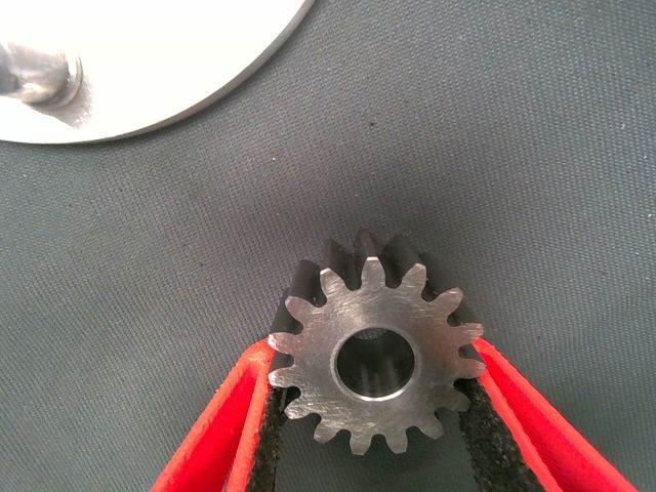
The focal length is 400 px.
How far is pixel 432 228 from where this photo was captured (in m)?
0.093

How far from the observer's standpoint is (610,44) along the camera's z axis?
0.271 ft

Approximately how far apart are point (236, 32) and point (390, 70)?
0.032 meters

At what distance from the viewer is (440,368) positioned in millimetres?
73

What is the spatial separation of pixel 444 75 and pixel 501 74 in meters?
0.012

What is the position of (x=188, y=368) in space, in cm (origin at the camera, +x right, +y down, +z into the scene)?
(-3.7, 3.0, 10.2)

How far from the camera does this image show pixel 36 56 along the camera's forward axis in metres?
0.069

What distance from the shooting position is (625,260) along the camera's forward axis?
94mm

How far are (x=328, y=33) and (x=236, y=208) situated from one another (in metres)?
0.043

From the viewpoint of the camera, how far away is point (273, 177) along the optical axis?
0.294 ft

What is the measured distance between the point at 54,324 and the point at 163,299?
0.030 meters

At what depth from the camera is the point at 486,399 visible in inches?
2.78

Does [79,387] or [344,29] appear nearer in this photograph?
[344,29]

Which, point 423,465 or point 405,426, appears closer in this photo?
point 405,426

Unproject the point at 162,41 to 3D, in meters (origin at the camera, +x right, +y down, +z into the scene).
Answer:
(-0.034, -0.042, 0.078)

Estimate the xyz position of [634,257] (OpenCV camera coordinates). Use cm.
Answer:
(7.3, 0.1, 9.4)

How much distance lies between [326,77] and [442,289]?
5.1 cm

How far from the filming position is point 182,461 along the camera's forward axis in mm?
61

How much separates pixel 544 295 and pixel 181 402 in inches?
3.81

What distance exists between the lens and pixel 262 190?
90 mm

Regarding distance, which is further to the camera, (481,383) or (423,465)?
(423,465)
